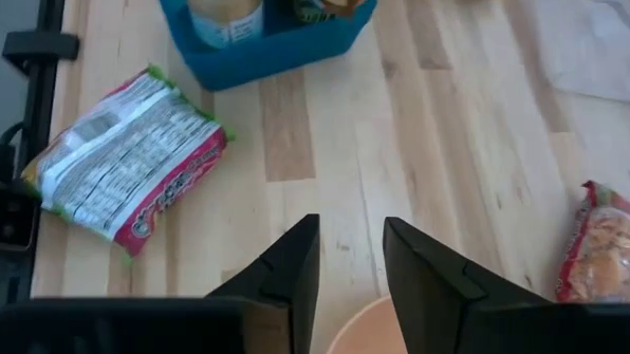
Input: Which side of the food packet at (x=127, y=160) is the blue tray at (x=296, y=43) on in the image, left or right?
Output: right
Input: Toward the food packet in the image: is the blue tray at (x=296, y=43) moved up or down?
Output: down
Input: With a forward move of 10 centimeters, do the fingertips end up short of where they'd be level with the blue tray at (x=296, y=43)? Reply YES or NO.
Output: YES
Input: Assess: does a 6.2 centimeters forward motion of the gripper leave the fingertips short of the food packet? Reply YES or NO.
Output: YES
